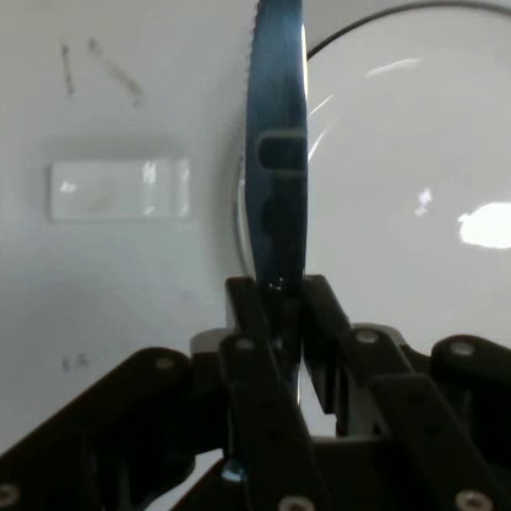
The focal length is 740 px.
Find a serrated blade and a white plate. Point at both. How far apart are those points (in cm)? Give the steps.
Serrated blade: pixel (278, 120), depth ≈ 18.0 cm
White plate: pixel (429, 170), depth ≈ 37.2 cm
Difference across the image ≈ 10.6 cm
Depth difference = 37.2 - 18.0 = 19.2 cm
Total distance = sqrt(difference across the image^2 + depth difference^2) = sqrt(10.6^2 + 19.2^2) = 21.9 cm
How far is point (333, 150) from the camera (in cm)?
37.2
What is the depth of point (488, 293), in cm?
37.0
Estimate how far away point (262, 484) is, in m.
0.096
